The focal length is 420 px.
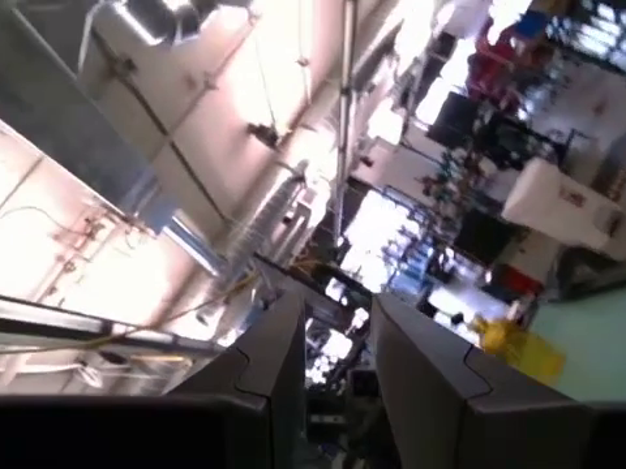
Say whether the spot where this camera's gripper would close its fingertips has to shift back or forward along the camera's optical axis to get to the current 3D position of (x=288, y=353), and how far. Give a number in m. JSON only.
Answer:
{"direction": "back", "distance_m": 0.038}

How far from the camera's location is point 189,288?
15.285 ft

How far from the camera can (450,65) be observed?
517.1 centimetres

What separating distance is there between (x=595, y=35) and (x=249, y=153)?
138.16 inches

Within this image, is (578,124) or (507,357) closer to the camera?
(507,357)

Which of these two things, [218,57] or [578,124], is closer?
[218,57]

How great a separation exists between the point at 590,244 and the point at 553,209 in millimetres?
349

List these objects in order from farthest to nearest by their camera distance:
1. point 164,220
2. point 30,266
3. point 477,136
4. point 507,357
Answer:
1. point 477,136
2. point 164,220
3. point 30,266
4. point 507,357

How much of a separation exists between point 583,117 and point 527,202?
2.495 meters

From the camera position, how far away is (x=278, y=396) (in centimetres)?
6.2

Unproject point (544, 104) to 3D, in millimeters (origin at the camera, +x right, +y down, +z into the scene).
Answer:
(2553, -1434, 4748)

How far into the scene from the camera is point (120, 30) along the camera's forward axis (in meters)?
2.493

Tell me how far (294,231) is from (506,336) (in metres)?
4.927

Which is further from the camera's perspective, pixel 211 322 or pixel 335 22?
pixel 211 322

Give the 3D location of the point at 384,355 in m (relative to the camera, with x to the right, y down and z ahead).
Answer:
(0.016, 0.027, 0.094)

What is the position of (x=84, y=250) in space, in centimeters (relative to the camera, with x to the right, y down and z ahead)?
(-156.4, 11.1, 284.5)

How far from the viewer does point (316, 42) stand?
4.435 meters

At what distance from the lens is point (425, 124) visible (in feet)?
17.244

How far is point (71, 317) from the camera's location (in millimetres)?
2210

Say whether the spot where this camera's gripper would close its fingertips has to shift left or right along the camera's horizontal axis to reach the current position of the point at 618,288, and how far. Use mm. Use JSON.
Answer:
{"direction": "right", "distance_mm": 405}

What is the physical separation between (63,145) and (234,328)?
141.72 inches

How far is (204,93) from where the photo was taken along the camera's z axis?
343.8 centimetres

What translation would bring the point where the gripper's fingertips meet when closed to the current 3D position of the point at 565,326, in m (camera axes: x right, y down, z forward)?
(0.383, 0.123, 0.555)

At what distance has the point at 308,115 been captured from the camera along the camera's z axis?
511.3cm

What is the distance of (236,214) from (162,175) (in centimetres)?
154.8

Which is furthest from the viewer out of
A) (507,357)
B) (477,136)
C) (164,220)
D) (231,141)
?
(477,136)

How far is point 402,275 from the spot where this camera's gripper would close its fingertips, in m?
5.085
